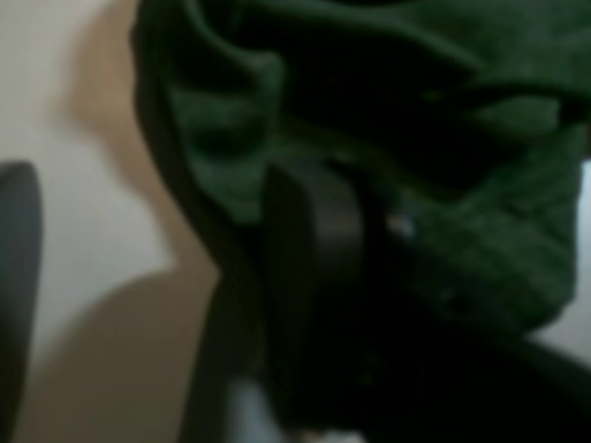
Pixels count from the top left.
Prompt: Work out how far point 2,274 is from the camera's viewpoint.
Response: Around 85 millimeters.

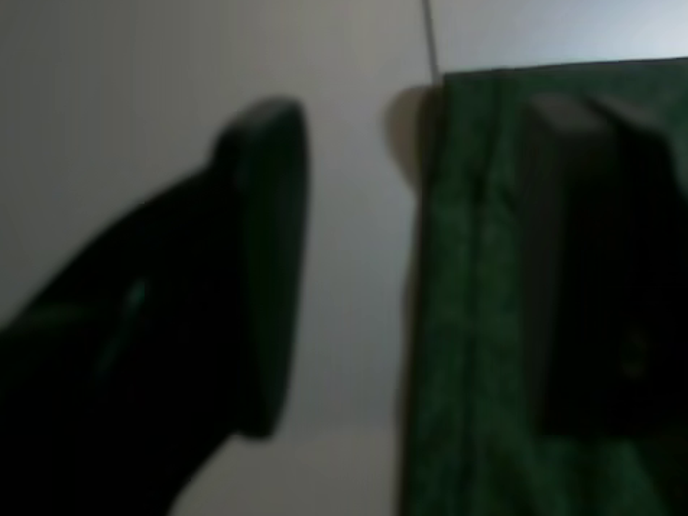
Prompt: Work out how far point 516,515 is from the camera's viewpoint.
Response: Around 202 millimeters.

